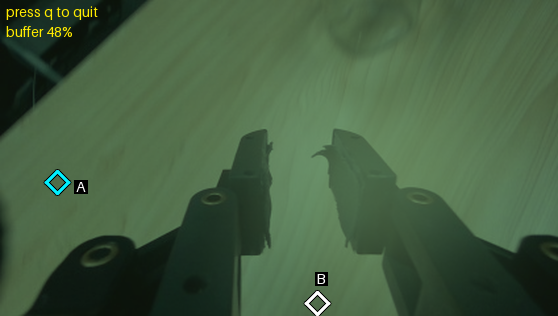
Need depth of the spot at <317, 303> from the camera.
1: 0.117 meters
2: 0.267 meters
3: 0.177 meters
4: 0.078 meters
3
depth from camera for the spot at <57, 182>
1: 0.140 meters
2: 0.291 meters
2
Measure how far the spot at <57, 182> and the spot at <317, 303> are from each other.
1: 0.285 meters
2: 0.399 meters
1
